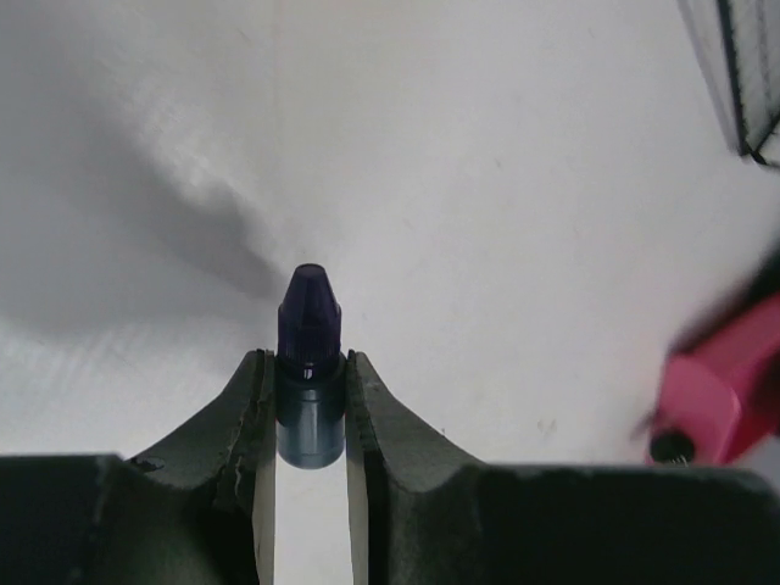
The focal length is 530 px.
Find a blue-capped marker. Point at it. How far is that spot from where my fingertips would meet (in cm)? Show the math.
Where the fingertips would meet: at (315, 363), depth: about 14.9 cm
Blue-capped marker: at (311, 362), depth: about 12.7 cm
Forward = object depth - fingertip depth = 12.7 - 14.9 = -2.2 cm
Right of the fingertips: about -0.1 cm
Down from the fingertips: about -0.3 cm
Distance = sqrt(forward^2 + right^2 + down^2) = sqrt((-2.2)^2 + (-0.1)^2 + (-0.3)^2) = 2.2 cm
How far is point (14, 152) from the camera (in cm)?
11.3
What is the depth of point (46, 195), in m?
0.120
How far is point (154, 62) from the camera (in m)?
0.120
